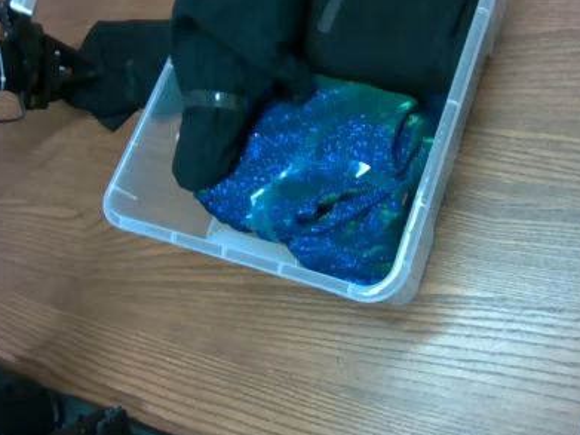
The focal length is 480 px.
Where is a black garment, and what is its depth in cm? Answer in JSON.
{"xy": [235, 30], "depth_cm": 40.2}
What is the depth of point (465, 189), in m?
0.463
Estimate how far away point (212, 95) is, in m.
0.404
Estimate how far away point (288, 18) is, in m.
0.409
